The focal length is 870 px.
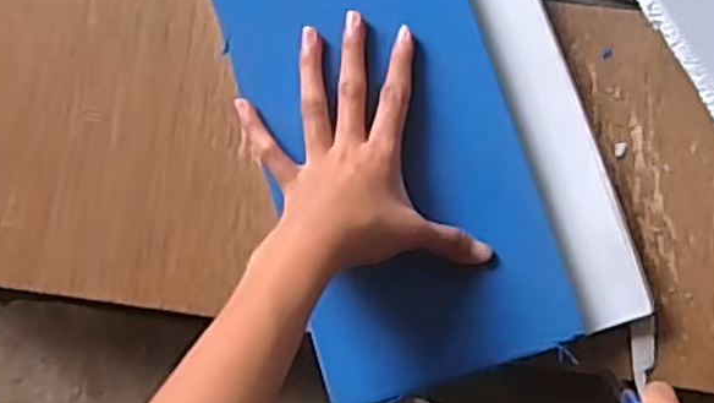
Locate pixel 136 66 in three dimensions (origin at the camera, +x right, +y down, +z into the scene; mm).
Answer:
(-144, -88, 568)

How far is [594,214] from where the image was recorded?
514mm

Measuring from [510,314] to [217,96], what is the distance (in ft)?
0.751

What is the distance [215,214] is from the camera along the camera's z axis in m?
0.554

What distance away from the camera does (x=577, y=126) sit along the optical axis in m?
0.518

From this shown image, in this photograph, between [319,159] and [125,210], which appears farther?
[125,210]

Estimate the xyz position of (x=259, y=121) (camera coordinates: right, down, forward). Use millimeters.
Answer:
(-58, -47, 517)

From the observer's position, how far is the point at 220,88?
56.0 centimetres

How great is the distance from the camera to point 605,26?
0.539 metres

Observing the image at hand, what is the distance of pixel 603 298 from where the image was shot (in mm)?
513

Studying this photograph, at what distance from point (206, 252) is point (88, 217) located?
7.9 centimetres

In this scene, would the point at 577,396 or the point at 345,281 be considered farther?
the point at 577,396

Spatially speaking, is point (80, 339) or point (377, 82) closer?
point (377, 82)

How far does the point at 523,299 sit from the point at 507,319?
1.4 centimetres

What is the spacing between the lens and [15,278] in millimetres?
564

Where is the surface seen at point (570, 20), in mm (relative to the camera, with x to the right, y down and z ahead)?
(134, -114, 539)

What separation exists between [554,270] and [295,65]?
19.5cm

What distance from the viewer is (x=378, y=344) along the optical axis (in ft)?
1.668

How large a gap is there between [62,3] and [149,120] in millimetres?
98

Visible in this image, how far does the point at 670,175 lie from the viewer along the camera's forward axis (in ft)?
1.731

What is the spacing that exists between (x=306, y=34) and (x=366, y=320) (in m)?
0.173
